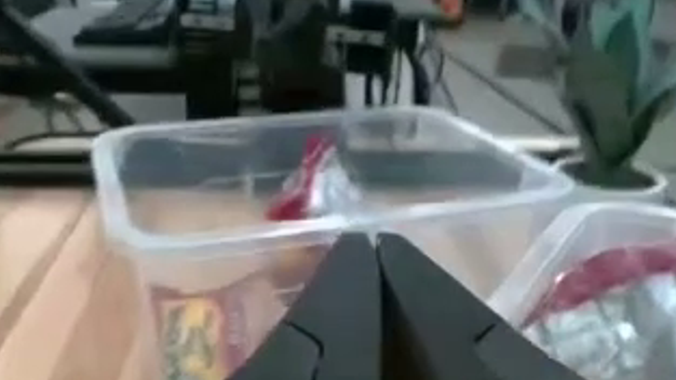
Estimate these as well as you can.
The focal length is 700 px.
pixel (176, 258) camera range	322 millimeters
pixel (620, 322)-to-pixel (169, 154) depth gap	259 millimeters
pixel (221, 247) vs pixel (3, 245) closest	pixel (221, 247)
depth of pixel (76, 132)	906 millimeters
